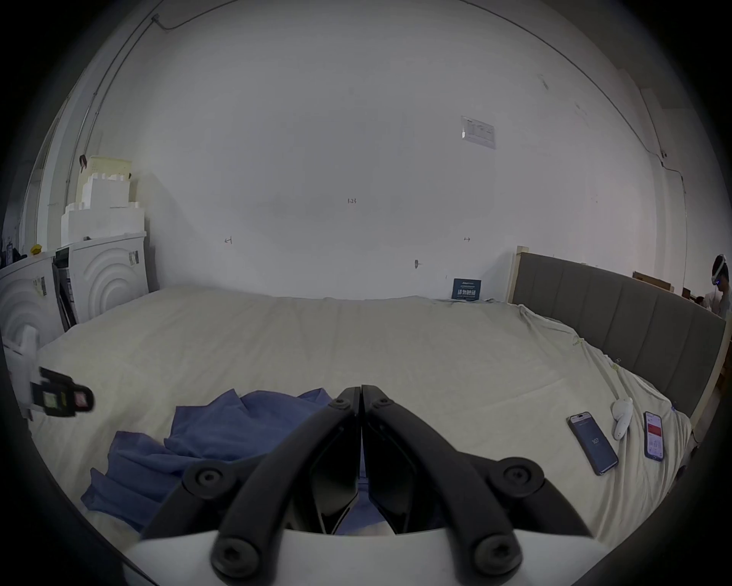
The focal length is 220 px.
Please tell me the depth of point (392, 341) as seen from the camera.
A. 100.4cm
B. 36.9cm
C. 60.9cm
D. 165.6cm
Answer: C.
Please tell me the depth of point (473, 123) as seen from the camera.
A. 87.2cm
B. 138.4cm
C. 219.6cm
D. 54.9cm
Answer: A.
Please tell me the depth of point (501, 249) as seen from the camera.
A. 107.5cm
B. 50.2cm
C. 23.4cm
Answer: A.
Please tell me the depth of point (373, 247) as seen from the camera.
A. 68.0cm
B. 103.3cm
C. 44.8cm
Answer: B.
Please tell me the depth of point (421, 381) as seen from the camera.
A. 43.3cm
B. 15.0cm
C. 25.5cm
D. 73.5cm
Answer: A.
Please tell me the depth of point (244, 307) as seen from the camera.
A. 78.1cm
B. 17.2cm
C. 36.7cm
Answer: A.
